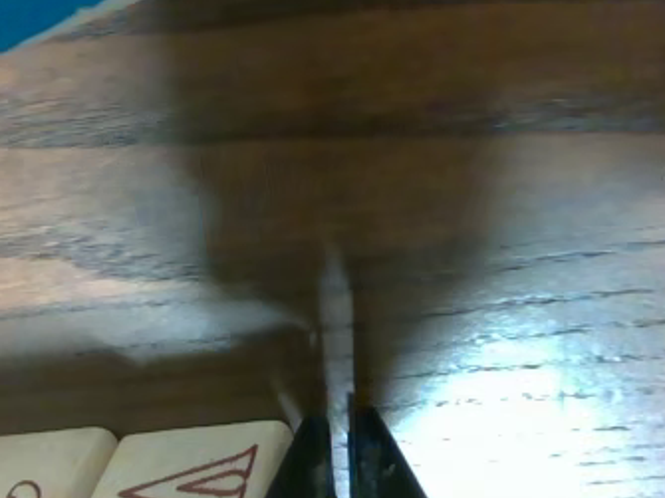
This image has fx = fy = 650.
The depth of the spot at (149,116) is eight centimetres.
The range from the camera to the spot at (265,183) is eight centimetres.
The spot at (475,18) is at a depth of seven centimetres.
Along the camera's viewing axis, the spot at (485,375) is nine centimetres out.
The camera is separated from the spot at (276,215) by eight centimetres.
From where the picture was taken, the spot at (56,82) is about eight centimetres away.
